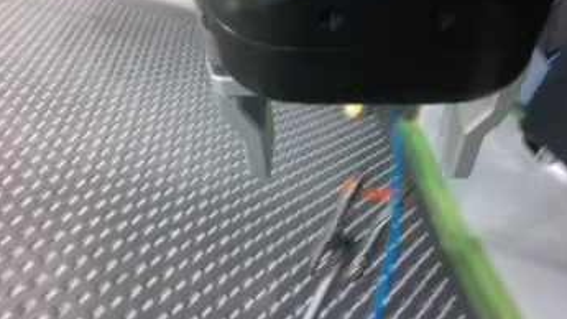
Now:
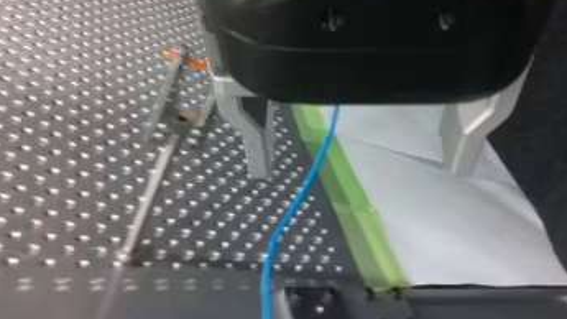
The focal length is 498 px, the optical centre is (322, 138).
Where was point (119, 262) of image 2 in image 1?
out of view
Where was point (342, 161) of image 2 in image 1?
[493, 270]
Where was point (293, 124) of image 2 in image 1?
[434, 226]
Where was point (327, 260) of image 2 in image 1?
out of view
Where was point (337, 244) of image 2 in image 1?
out of view
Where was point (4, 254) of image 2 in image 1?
out of view
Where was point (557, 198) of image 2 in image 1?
out of view
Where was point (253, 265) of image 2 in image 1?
out of view
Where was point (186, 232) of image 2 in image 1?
out of view
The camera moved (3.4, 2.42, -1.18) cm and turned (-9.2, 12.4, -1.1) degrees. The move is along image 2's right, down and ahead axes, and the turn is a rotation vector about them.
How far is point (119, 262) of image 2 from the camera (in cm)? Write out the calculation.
Same point in image 1: out of view, so can't triangulate
Estimated depth: about 33.5 cm
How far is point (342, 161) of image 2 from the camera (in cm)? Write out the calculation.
Same point in image 1: (493, 270)
Lens distortion: small
Without the rotation = (493, 270) rotated by (9.2, -12.4, 1.1) degrees = (374, 185)
Shift in x = 374 - 342 = 32 px
Pixels from centre = 374 - 322 = 52 px
Depth = (focal length * move right - pixels from centre * move ahead) / shift = (498 * 3.4 - 52 * (-1.18)) / 32 = (1693.2 - (-61.36)) / 32 = 1754.56 / 32 = 54.8 cm
